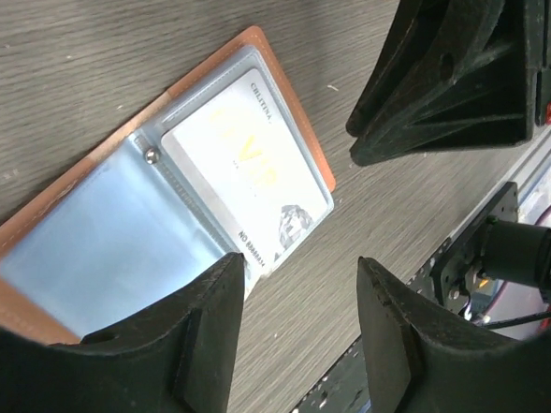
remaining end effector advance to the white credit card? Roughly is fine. approximately 53 millimeters
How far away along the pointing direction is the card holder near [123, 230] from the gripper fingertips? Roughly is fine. approximately 14 millimeters
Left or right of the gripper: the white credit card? left
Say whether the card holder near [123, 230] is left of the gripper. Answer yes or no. yes
